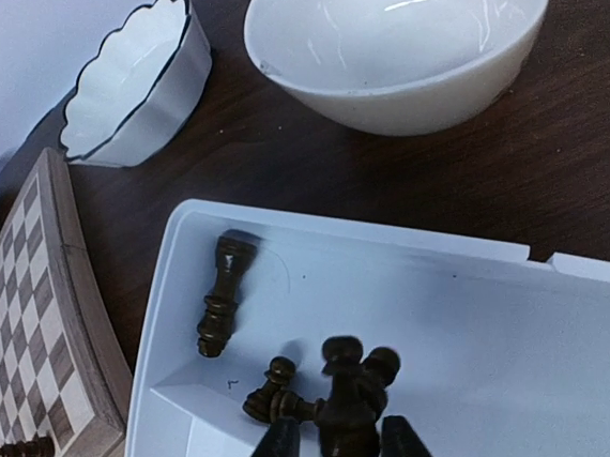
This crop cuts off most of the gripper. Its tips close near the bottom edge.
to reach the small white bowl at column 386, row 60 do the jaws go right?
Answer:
yes
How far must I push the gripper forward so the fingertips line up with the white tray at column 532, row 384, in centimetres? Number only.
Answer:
1.9
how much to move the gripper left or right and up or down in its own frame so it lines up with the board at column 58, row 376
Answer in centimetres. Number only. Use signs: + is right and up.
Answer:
[-18.3, -6.7]
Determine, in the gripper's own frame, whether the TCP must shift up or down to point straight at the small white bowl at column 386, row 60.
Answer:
up
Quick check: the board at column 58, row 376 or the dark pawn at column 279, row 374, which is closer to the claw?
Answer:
dark pawn
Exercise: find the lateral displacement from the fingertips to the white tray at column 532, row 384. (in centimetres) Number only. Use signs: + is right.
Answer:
7.0
